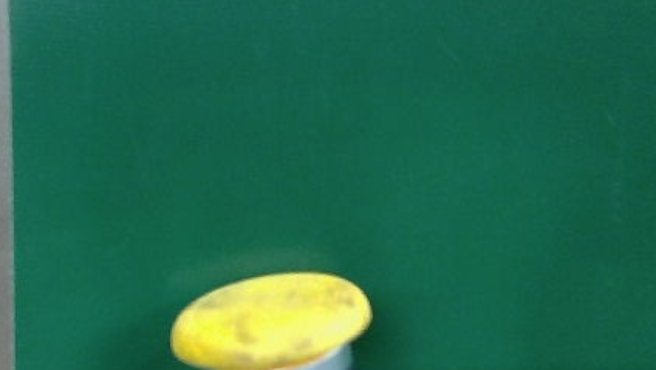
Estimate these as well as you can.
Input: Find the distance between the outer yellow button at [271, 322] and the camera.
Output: 136 millimeters
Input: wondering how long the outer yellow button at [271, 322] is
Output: 41 millimeters
